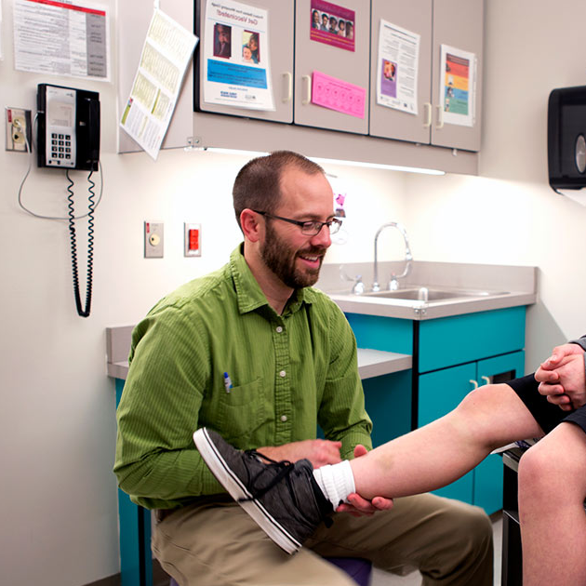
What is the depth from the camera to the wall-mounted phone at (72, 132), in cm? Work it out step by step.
Opposite edges: (67, 87), (67, 169)
Physical size across the line of sight ≈ 23.1 cm
Size in pixels = 169 − 87 = 82 px
Focal length ≈ 730 px
Depth = focal length × physical size / size in pixels = 730 × 23.1 / 82 = 205.6 cm
